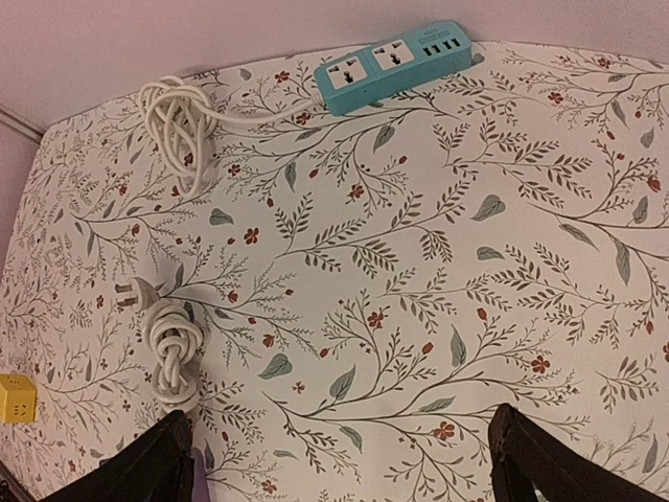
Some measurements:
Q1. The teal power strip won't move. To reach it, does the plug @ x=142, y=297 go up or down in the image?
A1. up

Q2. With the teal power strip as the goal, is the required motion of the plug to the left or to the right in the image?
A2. right

